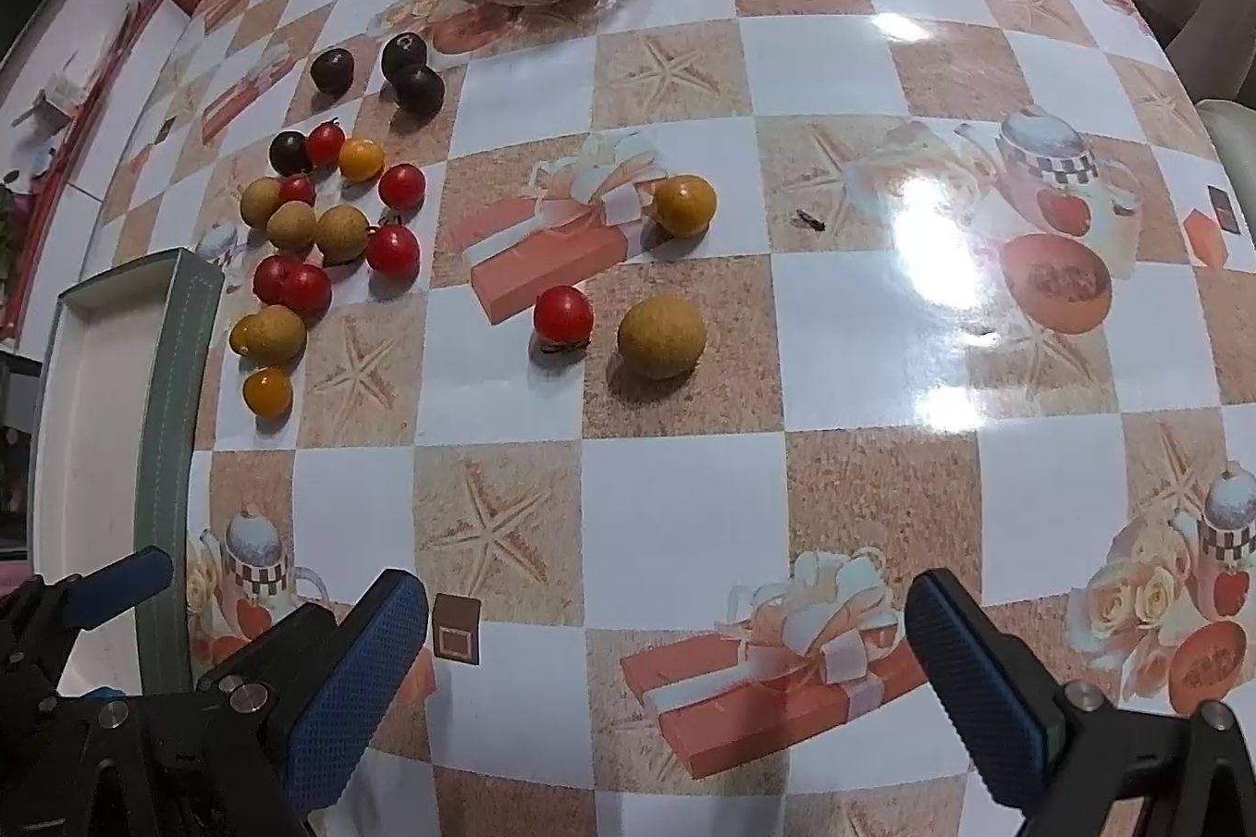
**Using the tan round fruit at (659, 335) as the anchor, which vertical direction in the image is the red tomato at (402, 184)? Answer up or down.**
up

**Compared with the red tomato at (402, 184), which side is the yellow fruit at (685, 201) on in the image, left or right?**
right

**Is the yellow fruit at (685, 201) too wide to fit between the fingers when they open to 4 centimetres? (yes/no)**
No

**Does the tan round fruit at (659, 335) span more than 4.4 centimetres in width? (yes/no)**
No

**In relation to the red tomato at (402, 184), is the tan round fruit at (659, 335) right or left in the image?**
right

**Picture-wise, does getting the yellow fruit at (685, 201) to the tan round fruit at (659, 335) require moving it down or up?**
down

